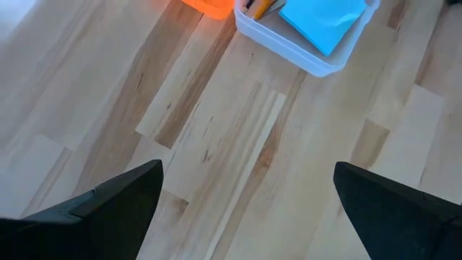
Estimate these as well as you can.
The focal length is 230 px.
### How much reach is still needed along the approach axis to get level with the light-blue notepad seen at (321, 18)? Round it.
20cm.

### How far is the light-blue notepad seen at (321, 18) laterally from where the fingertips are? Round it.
9cm right.

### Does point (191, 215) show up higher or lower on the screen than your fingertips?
Lower.

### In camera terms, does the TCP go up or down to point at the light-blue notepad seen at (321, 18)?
Up.

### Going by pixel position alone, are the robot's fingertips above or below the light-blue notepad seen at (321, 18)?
Below.

